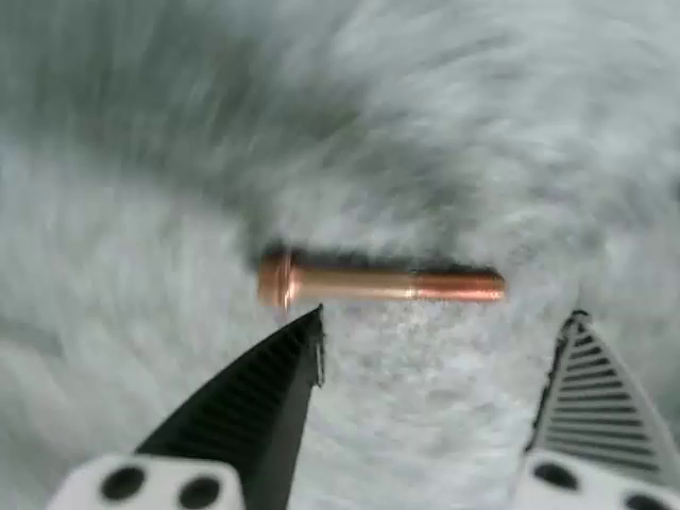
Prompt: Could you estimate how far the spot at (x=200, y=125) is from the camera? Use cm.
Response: 14.2 cm

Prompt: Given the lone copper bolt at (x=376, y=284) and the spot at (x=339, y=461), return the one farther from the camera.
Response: The spot at (x=339, y=461)

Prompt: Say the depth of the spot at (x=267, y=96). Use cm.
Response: 13.8 cm

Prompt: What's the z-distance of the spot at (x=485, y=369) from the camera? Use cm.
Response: 17.0 cm

